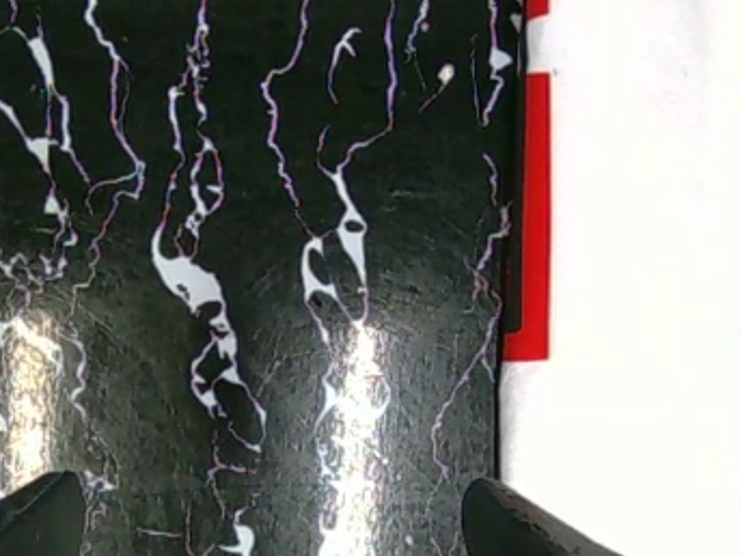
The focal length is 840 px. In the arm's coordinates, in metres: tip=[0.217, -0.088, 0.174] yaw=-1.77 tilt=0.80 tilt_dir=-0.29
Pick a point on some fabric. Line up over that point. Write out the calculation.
Fabric: at (738, 367)
Spot straight below the gripper: (231, 415)
Error right in the image ~ 0.196 m
Error up in the image ~ 0.021 m
Image right, in the arm's axes = (cos(yaw), sin(yaw)) = (cos(-1.77), sin(-1.77)) = (-0.198, -0.980)
Image up, in the arm's axes = (-sin(yaw), cos(yaw)) = (0.980, -0.198)
Move = error right * image right + error up * image up = 0.196 * (-0.198, -0.980) + 0.021 * (0.980, -0.198) = (-0.018, -0.196) m
New position = tip + move = (0.217, -0.088) + (-0.018, -0.196) = (0.199, -0.284) m
Distance to move = sqrt((-0.018)**2 + (-0.196)**2) = 0.197 m
Lined up before moving (within 0.02 m)? 0.197 >= 0.02, so no
